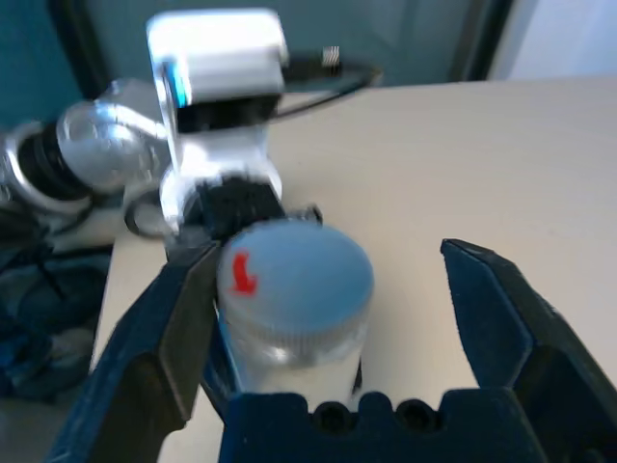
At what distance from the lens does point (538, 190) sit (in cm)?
46.0

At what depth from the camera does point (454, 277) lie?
0.375 feet

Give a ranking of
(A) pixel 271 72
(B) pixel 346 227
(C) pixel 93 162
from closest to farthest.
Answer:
(A) pixel 271 72 → (C) pixel 93 162 → (B) pixel 346 227

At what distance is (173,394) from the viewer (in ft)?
0.260

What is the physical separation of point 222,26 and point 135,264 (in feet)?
0.887

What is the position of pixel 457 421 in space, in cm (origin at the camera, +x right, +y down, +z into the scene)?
(2.4, 3.0, 5.9)

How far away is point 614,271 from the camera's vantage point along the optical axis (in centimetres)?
36.1

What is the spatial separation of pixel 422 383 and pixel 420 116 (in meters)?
0.459

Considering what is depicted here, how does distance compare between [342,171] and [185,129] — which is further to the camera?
[342,171]

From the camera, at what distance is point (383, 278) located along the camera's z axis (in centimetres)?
35.4

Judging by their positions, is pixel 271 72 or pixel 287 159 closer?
pixel 271 72

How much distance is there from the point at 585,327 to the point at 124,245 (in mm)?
425

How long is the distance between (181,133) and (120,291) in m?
0.207

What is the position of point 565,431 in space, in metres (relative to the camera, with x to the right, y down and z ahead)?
(0.050, 0.038, 0.071)

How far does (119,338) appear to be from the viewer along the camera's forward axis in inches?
3.03

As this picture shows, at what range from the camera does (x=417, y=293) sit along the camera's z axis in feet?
1.123

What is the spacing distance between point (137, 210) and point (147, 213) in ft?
0.039

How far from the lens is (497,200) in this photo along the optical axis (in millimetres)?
444

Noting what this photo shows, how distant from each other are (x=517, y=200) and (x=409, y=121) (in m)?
0.225

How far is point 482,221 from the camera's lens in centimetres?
41.5

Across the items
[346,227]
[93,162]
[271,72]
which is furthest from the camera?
[346,227]

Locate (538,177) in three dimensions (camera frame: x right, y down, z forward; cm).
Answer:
(30.1, -7.0, 48.2)

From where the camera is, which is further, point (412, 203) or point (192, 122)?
point (412, 203)
